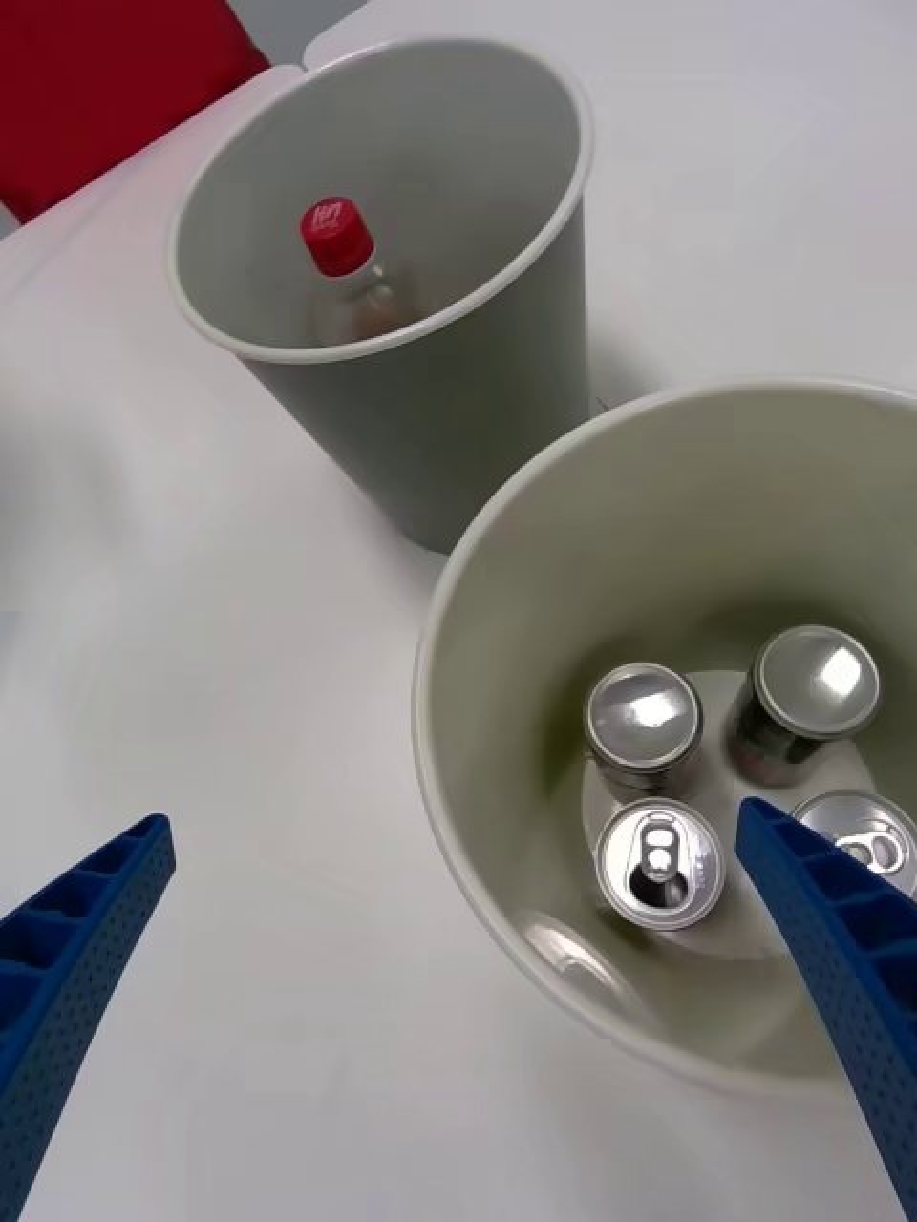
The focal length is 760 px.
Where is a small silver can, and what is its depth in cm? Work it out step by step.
Location: (648, 728)
Edges: (642, 663), (642, 789)
Apparent span = 789 - 663 = 126 px
True span: about 6.2 cm
Distance = focal length * true span / apparent span = 760 * 6.2 / 126 = 37.4 cm
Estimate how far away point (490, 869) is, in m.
0.230
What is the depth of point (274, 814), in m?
0.472
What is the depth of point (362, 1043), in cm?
40.4
